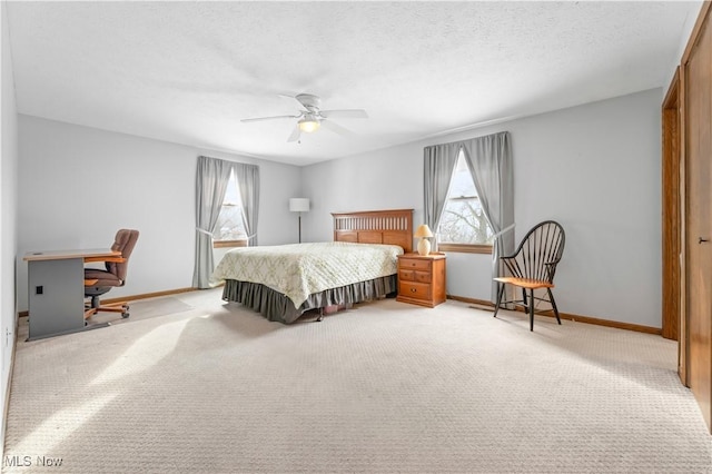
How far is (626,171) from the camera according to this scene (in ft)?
11.1

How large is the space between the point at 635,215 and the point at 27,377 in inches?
218

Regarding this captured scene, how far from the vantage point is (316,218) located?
22.3 feet

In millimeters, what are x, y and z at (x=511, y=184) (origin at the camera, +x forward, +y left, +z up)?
(4129, -2011, 685)

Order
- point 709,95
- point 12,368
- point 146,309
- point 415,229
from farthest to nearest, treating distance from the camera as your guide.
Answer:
point 415,229 → point 146,309 → point 12,368 → point 709,95

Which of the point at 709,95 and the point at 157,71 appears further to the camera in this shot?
the point at 157,71

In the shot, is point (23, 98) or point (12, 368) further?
point (23, 98)

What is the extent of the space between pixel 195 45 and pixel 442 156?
3436 mm

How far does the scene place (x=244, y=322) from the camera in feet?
12.0

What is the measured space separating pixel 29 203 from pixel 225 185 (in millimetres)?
2489

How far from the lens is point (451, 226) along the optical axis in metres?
4.80

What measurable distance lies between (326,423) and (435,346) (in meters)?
1.44

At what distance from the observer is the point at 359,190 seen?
5.92m

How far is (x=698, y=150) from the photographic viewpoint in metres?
1.89

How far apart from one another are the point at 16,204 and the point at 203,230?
2.21 m

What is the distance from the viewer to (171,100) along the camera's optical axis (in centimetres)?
345

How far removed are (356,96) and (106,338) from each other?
3502 millimetres

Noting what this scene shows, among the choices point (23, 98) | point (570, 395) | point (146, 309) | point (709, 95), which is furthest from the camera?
point (146, 309)

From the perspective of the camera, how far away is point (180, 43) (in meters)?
2.38

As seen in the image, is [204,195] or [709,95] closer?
[709,95]

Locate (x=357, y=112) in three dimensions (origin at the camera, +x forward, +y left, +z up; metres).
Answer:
(3.15, -0.02, 1.23)

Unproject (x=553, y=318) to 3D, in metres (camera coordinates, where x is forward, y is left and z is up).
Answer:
(3.79, -2.35, -0.97)

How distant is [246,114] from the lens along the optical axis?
151 inches
